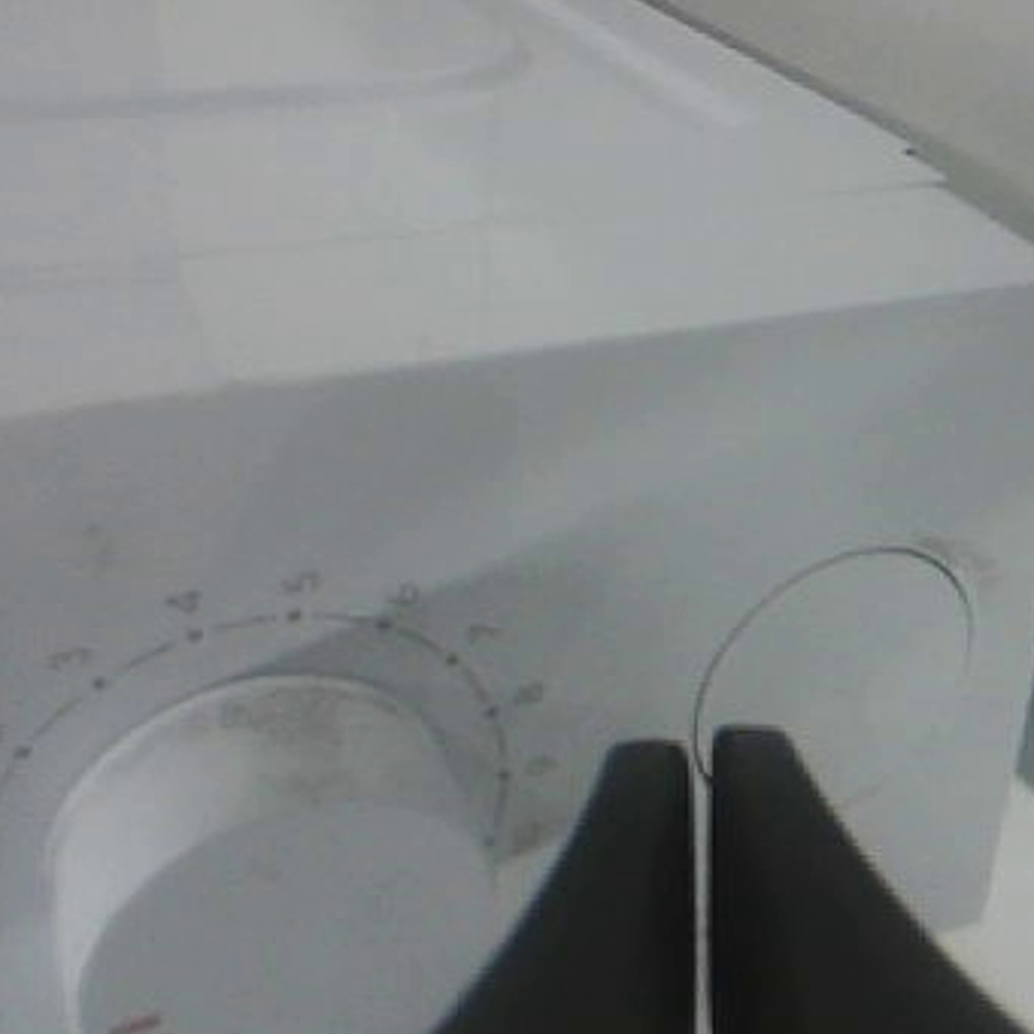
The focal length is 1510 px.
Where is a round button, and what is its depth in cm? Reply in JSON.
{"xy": [271, 868], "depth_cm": 12.3}
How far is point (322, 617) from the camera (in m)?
0.130
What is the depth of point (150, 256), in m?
0.136
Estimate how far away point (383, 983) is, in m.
0.134
